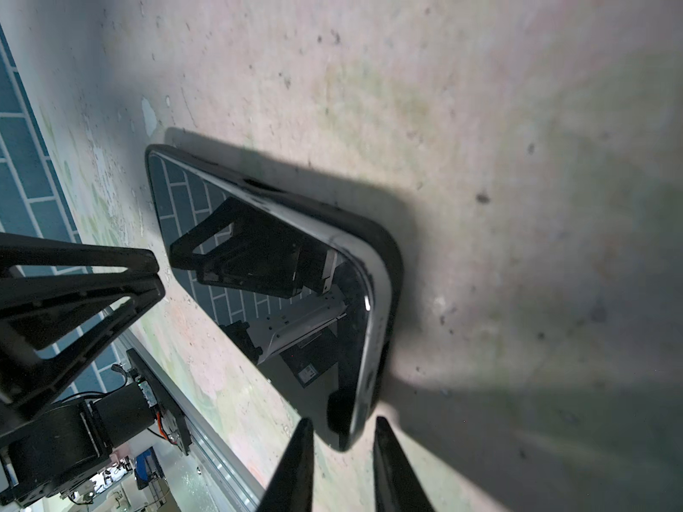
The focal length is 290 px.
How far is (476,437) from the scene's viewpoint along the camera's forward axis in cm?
7.8

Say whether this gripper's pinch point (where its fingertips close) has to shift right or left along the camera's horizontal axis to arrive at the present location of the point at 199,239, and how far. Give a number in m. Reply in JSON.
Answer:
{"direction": "left", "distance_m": 0.063}

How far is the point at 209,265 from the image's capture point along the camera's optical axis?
0.437 feet

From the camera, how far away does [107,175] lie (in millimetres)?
258

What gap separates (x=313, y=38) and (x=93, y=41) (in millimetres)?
200

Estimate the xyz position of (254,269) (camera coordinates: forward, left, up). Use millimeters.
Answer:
(107, 32, -5)

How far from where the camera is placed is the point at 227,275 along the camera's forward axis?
4.85 inches

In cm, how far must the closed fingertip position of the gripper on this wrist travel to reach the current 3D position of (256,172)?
9.1

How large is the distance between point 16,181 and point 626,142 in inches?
28.45

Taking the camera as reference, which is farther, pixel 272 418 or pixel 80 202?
pixel 80 202

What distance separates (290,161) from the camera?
97 millimetres

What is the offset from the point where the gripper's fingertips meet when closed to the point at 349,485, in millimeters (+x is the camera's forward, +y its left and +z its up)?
(38, -6, -45)

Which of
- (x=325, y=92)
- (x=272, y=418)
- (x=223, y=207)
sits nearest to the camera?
(x=325, y=92)

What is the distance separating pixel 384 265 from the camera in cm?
7.3

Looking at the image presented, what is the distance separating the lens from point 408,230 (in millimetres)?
75

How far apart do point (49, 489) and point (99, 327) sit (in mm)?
313

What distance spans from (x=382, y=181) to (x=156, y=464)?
1.043 metres

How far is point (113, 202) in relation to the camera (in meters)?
0.273

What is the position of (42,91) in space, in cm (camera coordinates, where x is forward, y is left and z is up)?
(34.5, 35.2, 18.1)

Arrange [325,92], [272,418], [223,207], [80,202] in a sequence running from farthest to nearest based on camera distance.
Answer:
1. [80,202]
2. [272,418]
3. [223,207]
4. [325,92]

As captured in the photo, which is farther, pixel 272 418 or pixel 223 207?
pixel 272 418

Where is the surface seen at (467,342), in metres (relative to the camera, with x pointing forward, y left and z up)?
(0.073, -0.032, -0.021)

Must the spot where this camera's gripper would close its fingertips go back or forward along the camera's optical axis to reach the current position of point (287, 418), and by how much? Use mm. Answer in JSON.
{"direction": "forward", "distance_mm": 61}

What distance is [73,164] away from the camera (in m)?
0.349

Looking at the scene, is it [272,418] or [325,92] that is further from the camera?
[272,418]

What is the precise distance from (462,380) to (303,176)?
0.073 meters

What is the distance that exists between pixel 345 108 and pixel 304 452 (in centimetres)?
8.7
